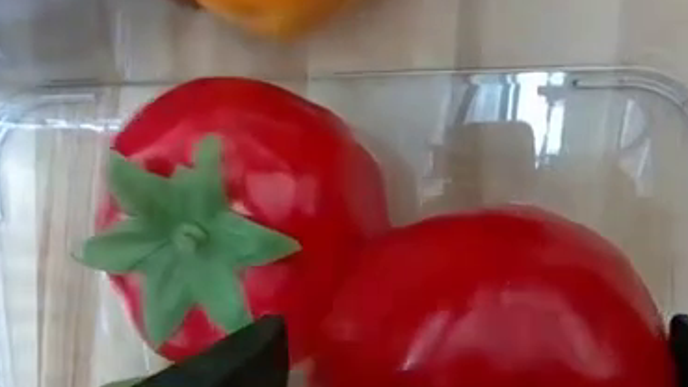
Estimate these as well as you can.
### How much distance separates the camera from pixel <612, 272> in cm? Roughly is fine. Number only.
10

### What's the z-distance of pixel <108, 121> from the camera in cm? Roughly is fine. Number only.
20

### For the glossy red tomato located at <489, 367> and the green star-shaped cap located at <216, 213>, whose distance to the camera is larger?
green star-shaped cap

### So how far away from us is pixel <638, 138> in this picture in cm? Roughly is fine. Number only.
17

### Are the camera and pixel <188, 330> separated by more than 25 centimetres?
no

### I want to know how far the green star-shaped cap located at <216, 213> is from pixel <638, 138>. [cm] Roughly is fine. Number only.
12

